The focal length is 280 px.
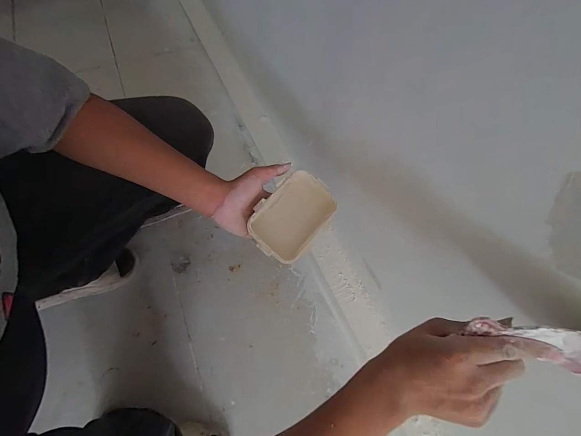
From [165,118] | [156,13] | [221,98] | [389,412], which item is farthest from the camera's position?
[156,13]

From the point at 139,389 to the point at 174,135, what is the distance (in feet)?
1.75

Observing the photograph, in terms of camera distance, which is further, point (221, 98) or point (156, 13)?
point (156, 13)

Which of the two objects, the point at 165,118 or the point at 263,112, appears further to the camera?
the point at 263,112

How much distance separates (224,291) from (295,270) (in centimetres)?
18.7

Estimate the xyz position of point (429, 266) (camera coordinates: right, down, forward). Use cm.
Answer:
(30.6, 10.6, 61.3)

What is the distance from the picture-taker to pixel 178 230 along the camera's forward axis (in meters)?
0.75

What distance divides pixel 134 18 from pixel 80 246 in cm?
113.0

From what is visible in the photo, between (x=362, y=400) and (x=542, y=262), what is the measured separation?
0.21m

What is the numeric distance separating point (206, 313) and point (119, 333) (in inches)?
7.61

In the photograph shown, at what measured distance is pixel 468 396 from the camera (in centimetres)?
23.1

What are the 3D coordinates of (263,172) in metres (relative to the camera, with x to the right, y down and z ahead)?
(-0.042, -0.072, 0.438)

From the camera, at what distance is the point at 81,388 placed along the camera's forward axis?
0.58 m

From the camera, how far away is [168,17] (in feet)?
3.61

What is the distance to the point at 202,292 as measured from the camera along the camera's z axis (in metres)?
0.69

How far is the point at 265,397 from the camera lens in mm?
609

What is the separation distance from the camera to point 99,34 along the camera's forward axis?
1209mm

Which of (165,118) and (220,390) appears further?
(220,390)

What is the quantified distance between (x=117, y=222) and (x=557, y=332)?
0.57 metres

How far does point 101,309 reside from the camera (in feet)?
2.11

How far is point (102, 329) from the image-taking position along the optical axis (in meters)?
0.63

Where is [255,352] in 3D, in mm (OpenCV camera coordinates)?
(-80, 310, 642)

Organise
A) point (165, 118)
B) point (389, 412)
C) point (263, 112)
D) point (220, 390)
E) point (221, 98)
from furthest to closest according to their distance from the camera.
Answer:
point (221, 98) > point (263, 112) > point (220, 390) > point (165, 118) > point (389, 412)
